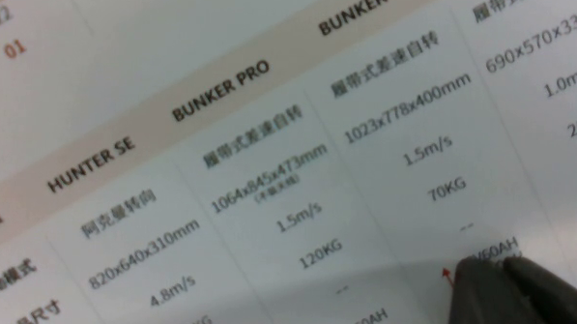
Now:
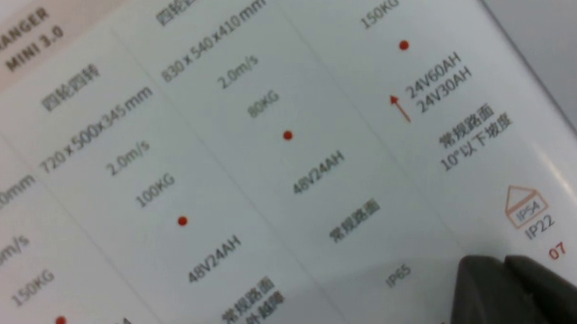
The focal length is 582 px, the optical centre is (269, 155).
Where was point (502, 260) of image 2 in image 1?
on the gripper
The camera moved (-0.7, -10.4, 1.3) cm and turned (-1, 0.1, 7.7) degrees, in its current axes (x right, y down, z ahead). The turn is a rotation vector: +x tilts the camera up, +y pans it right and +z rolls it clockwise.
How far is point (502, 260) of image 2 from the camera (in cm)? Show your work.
Same point in image 1: it moves with the camera, so can't triangulate
Estimated depth: about 11.8 cm
